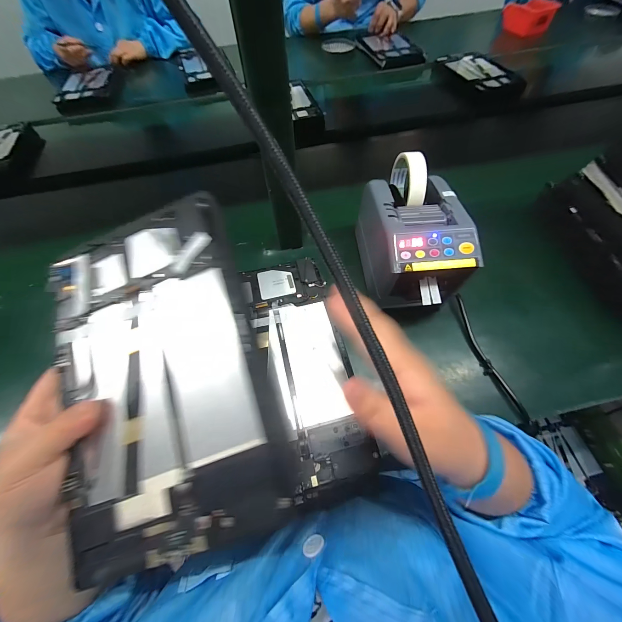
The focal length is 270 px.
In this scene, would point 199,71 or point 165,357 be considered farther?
point 199,71

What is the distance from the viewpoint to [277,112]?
0.986 ft

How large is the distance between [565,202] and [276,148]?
1.579 ft

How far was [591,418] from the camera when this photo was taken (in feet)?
2.657

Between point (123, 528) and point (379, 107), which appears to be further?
point (379, 107)

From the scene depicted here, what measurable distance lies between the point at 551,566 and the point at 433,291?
0.244 meters

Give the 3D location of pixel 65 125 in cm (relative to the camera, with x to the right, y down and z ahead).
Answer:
(-76.2, -57.5, 82.5)

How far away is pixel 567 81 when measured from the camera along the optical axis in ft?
4.294

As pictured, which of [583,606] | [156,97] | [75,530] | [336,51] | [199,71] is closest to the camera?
[583,606]

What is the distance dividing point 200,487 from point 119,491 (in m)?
0.059

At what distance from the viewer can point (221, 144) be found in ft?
4.296

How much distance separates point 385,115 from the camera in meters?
1.145

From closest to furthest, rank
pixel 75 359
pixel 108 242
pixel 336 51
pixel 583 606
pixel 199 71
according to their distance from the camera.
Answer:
pixel 583 606, pixel 75 359, pixel 108 242, pixel 199 71, pixel 336 51

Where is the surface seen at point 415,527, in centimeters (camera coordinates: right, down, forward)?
(8.8, 18.2, 22.4)

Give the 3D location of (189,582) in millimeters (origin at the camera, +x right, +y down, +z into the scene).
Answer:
(-97, 215, 211)

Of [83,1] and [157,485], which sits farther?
[83,1]

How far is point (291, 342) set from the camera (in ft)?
0.932

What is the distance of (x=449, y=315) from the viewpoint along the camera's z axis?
0.414 meters

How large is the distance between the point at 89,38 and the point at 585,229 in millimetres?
1553

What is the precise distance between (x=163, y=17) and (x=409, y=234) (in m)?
1.314

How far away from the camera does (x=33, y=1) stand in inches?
34.89

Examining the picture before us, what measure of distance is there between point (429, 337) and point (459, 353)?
0.045 m

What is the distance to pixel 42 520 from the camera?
0.173 meters
